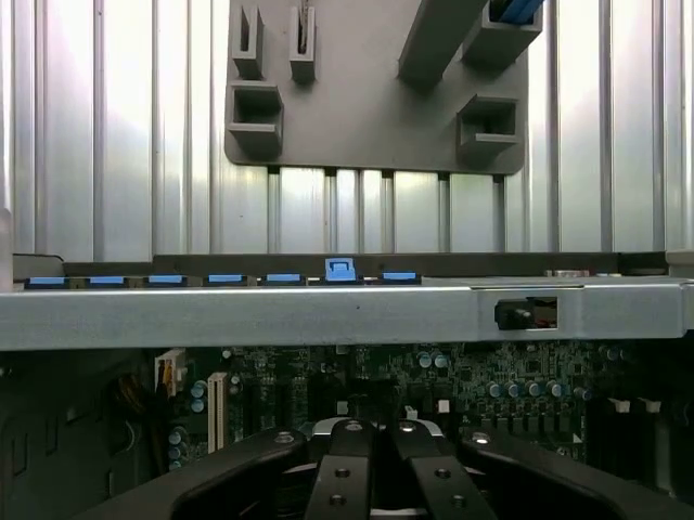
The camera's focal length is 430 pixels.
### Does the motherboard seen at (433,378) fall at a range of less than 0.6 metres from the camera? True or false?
true

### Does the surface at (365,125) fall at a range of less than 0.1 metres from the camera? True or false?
false

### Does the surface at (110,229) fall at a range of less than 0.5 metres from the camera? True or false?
true

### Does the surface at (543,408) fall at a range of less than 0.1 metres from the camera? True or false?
false

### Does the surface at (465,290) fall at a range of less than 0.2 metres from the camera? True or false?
true

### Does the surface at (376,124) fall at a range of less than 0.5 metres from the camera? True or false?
true

